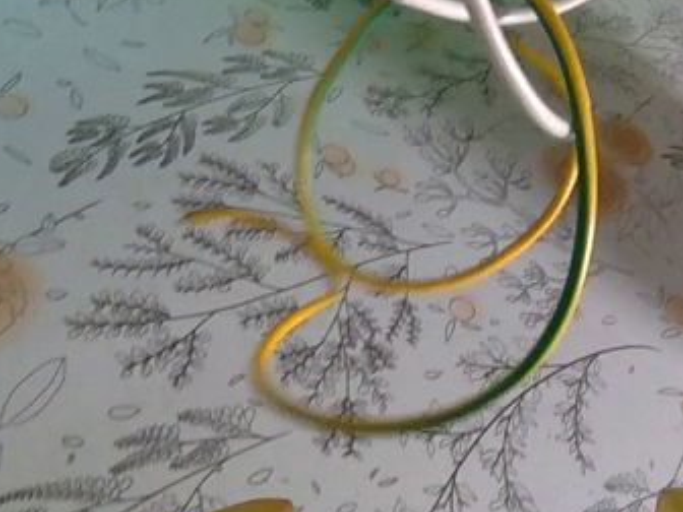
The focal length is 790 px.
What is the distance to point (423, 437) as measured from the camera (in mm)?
224

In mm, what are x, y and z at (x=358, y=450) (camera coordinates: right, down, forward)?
(5, 52, 217)

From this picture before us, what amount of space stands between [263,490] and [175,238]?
0.077m

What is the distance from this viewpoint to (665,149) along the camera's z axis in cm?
34.4

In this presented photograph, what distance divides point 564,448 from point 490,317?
4.8cm

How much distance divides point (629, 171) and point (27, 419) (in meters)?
0.245

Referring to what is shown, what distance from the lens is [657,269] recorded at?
0.971 ft

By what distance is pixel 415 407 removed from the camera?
22.9 cm

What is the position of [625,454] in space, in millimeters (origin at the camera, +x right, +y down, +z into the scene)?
(90, 63, 242)

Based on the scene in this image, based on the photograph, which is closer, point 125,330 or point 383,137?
point 125,330

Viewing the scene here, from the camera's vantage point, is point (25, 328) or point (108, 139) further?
point (108, 139)

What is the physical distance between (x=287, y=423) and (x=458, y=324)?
6.7 centimetres

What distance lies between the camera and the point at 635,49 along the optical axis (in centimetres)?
38.5

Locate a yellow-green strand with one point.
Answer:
(584, 173)

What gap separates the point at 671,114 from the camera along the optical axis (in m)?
0.363

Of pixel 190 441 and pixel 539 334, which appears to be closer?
pixel 190 441

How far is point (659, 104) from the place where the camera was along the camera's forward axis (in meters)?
0.364

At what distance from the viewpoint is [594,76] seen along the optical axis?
0.359m
